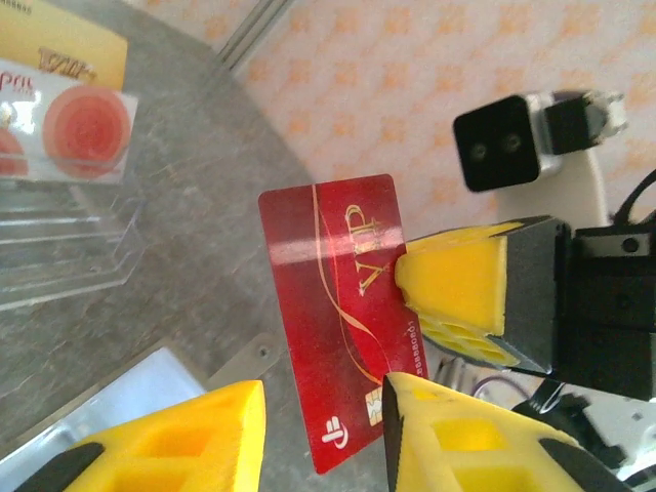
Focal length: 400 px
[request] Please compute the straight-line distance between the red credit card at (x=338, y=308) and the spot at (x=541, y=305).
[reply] It comes to 79 millimetres.
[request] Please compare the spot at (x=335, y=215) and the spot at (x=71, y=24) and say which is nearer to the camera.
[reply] The spot at (x=335, y=215), I think.
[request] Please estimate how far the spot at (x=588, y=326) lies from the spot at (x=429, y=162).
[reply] The distance is about 573 millimetres.
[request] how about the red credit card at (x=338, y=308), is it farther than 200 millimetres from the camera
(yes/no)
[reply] no
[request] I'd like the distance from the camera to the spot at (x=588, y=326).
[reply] 159 millimetres.
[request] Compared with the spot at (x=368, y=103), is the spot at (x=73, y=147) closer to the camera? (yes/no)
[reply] yes
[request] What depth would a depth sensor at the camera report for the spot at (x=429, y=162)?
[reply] 698 millimetres.
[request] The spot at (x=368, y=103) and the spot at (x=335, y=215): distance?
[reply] Straight line: 661 millimetres.
